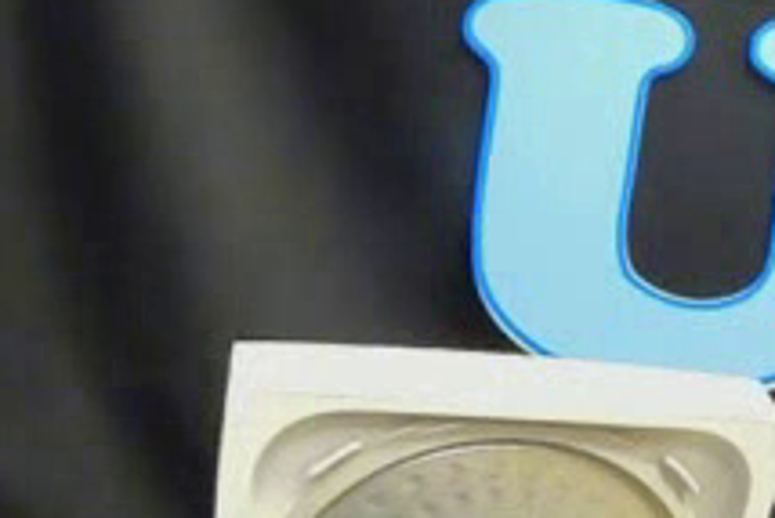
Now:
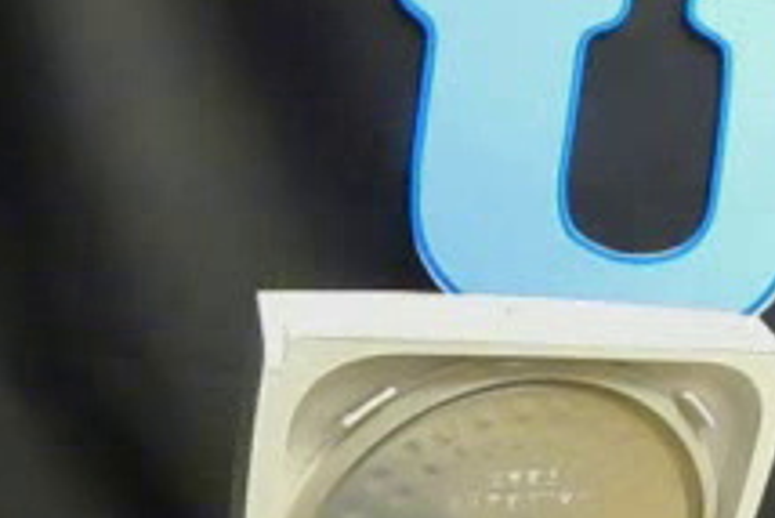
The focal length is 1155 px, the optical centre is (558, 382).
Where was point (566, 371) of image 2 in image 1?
[538, 432]
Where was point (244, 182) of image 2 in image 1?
[312, 216]
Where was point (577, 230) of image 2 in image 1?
[636, 274]
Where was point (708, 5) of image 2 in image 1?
[773, 47]
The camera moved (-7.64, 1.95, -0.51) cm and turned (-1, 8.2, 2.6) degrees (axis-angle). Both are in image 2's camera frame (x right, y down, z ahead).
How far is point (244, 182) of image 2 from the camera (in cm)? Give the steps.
Same point in image 1: (312, 216)
Lens distortion: too large to triangulate
Estimated depth ≈ 78.9 cm
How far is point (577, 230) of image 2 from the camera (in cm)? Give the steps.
Same point in image 1: (636, 274)
Lens distortion: too large to triangulate
Estimated depth ≈ 78.7 cm
